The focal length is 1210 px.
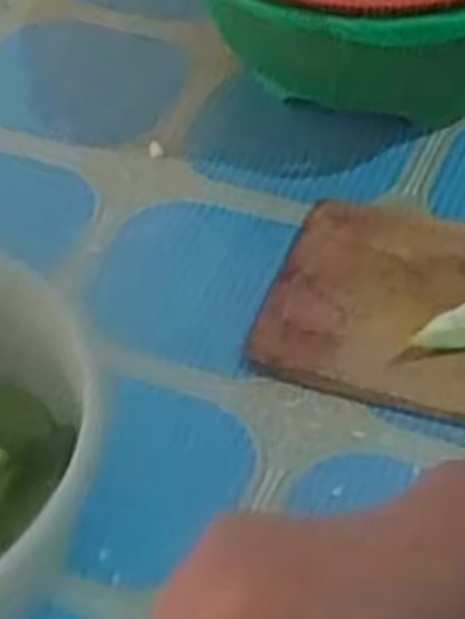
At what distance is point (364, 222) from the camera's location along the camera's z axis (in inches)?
30.89

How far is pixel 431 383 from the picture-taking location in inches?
27.38

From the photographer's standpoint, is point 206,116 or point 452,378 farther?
point 206,116

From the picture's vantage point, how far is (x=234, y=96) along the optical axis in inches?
35.62

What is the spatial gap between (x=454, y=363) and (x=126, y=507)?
20.6 centimetres

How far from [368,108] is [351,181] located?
58mm

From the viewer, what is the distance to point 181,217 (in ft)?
2.681

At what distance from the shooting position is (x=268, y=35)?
2.605 ft

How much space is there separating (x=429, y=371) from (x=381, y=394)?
0.031 meters

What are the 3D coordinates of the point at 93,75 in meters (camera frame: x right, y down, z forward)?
(-0.104, -0.174, 0.922)

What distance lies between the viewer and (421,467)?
0.673 m

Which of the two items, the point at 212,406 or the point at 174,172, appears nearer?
the point at 212,406

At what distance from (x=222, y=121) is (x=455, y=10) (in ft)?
0.679

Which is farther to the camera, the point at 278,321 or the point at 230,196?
the point at 230,196

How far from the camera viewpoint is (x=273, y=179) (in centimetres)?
83.5

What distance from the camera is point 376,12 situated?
2.416 ft

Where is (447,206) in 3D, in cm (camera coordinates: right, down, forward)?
(14.3, -6.8, 81.3)

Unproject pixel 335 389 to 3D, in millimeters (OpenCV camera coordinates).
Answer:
(60, 47, 708)

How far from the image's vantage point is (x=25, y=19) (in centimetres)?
98.7

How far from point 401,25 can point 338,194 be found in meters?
0.129

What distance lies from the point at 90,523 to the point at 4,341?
0.124 metres
